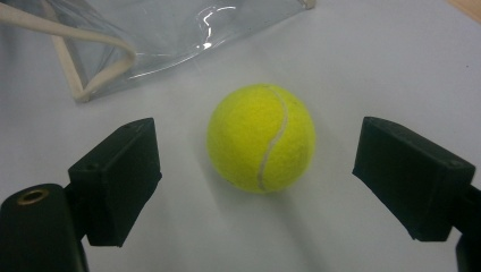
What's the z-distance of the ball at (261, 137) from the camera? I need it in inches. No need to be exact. The depth is 5 inches.
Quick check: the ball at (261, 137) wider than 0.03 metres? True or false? true
